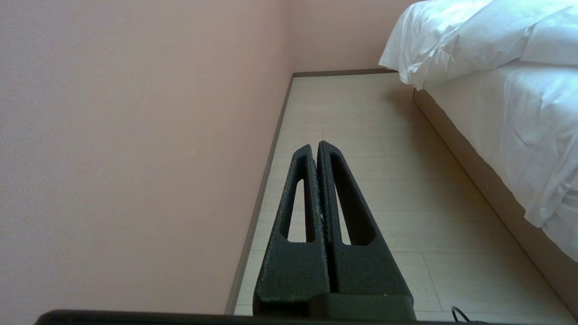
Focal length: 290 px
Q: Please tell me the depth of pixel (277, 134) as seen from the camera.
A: 173.7 cm
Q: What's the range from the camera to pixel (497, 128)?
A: 72.6 cm
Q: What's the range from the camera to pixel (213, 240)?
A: 71.6 cm
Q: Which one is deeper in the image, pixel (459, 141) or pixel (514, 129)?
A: pixel (459, 141)
